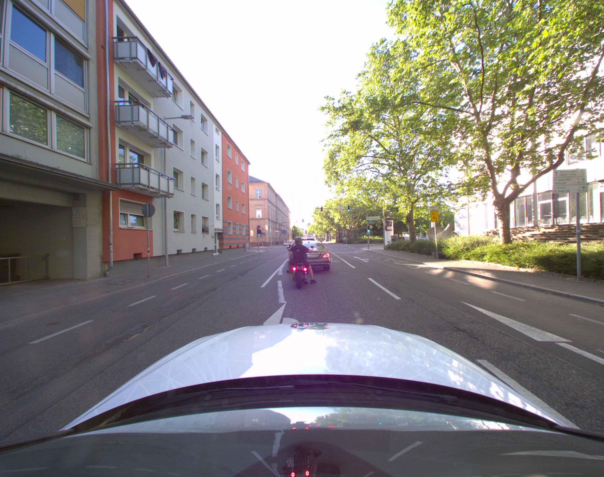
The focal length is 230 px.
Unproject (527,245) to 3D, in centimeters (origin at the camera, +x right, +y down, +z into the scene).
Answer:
(1009, 38, 1030)

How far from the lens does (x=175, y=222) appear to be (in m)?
15.3

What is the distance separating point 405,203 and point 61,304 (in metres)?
21.3

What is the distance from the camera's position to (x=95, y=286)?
7.92 metres

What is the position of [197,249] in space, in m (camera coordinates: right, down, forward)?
(-8.23, 0.90, 17.03)

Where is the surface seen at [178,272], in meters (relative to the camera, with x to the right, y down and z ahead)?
(-6.32, 1.71, 11.20)

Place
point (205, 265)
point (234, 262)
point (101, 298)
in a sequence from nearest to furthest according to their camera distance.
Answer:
point (101, 298), point (205, 265), point (234, 262)

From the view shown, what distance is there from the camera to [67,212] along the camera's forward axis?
9.09 meters

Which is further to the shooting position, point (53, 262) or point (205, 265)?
point (205, 265)

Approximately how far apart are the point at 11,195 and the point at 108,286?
12.5ft

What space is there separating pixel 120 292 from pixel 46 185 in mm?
4383

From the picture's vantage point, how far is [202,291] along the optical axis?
7.12m

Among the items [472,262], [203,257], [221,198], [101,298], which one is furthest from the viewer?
[221,198]

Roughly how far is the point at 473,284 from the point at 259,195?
150 feet

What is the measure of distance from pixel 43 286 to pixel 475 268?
16.8 meters

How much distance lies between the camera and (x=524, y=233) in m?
17.4

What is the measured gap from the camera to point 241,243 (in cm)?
2803

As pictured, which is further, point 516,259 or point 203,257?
point 203,257

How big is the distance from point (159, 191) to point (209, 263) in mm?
5730

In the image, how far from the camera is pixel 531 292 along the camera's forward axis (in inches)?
250

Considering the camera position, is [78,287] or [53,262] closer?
[78,287]

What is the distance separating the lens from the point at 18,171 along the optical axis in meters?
6.51

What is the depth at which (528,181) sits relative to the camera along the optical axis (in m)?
10.4
